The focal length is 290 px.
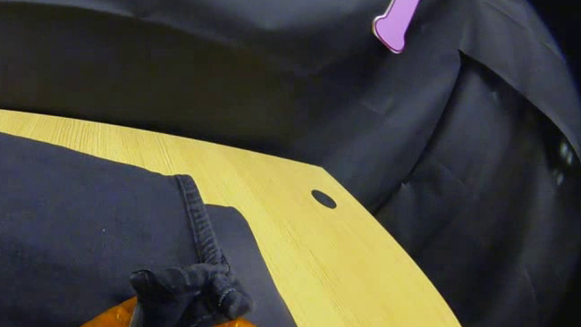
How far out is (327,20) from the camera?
446 millimetres

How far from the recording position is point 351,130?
0.68 m

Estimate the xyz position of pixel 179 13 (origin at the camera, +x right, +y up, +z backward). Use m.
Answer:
(-0.124, 0.234, -0.317)

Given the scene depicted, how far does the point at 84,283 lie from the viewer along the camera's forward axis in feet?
0.41

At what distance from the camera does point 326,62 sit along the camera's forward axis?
0.51 meters

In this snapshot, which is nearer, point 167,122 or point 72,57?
point 72,57

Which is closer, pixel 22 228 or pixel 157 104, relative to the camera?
pixel 22 228

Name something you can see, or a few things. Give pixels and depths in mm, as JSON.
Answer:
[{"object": "wooden table", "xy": [349, 283], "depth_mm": 321}]

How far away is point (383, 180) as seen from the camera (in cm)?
91.8

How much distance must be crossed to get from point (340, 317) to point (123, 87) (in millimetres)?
428

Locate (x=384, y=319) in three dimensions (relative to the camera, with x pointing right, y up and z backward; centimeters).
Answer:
(13.8, -20.3, -29.5)

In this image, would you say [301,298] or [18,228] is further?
[301,298]

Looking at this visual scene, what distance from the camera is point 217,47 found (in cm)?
37.3

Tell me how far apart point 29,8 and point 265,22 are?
1.083 feet

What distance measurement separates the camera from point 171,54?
345 millimetres

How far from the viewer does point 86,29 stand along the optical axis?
259mm

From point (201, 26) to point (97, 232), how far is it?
0.33m

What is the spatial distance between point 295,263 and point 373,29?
1.675ft
